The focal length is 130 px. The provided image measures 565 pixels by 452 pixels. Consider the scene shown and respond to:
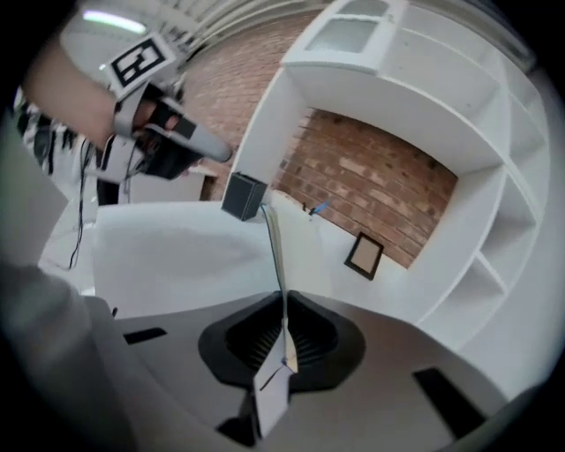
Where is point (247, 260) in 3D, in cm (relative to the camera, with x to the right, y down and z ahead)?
(-7.3, 6.8, 25.0)

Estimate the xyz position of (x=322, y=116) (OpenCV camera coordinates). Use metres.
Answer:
(0.178, -0.522, 0.513)

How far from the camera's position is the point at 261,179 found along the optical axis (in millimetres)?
539

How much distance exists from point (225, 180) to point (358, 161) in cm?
81.2

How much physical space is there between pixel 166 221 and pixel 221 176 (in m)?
0.763

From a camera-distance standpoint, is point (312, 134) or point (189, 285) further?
point (312, 134)

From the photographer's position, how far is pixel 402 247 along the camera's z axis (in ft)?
1.464

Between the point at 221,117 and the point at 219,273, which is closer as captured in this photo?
the point at 219,273

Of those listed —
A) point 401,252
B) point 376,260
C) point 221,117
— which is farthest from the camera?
point 221,117

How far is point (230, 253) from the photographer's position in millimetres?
245

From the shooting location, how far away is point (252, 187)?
1.127 feet

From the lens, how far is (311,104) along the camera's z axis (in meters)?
0.450

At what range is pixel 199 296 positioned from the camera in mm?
146

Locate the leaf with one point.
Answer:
[272,236]

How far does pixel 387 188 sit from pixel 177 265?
2.213 ft

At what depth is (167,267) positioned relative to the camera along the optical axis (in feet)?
0.502

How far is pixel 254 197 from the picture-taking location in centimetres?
37.1

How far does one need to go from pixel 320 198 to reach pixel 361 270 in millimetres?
349
